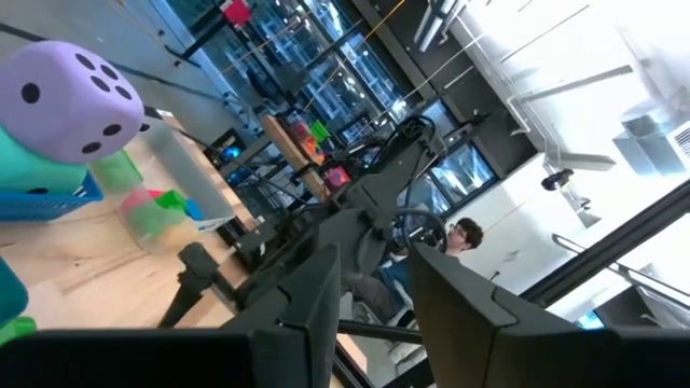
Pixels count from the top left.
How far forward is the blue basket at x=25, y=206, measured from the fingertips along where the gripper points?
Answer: approx. 0.192 m
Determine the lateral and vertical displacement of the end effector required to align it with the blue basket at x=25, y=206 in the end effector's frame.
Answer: left: 0.301 m; down: 0.059 m
